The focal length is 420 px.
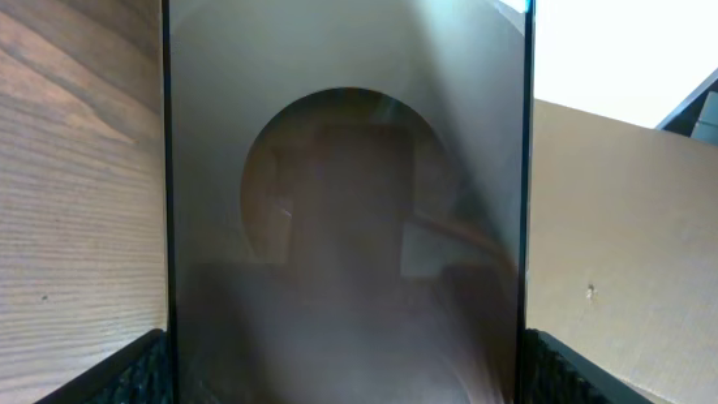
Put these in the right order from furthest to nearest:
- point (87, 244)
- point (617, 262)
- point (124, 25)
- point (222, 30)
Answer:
point (617, 262), point (87, 244), point (124, 25), point (222, 30)

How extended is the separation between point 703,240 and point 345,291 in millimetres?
792

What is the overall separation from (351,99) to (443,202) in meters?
0.029

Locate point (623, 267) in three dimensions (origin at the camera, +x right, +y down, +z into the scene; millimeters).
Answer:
(432, 108, 694)

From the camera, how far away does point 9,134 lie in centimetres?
19.1

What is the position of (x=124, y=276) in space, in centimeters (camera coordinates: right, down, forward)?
(-16.2, 5.2, 28.6)

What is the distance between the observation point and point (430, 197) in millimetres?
91

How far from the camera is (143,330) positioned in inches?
12.74

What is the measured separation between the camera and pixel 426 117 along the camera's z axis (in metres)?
0.088

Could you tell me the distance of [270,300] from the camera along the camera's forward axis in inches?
3.56

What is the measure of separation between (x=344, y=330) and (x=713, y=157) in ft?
2.729

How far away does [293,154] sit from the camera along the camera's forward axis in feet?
0.286

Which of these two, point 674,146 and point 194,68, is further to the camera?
point 674,146

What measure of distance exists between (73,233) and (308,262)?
0.214m

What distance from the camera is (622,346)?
0.674 meters

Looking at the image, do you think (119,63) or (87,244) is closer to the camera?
(119,63)

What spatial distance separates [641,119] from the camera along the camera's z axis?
28.05 inches

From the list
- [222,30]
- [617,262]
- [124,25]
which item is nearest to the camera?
[222,30]

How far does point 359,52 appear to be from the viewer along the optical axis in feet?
0.277

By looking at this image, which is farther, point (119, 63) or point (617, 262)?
point (617, 262)

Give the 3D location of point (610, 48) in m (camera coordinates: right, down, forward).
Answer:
(0.337, -0.206, 0.572)

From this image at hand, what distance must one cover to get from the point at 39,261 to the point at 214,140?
0.209 m

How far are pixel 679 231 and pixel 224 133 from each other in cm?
80.5
